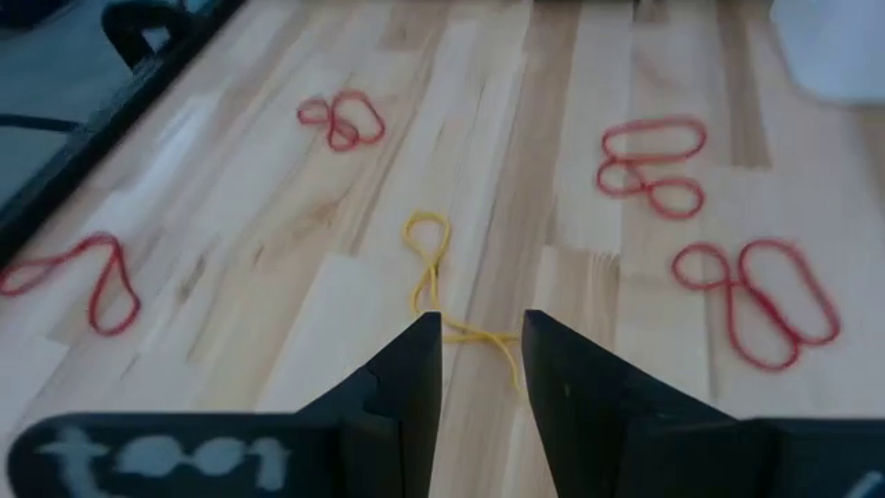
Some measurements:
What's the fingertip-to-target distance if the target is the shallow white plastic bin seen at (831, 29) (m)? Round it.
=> Approximately 0.33m.
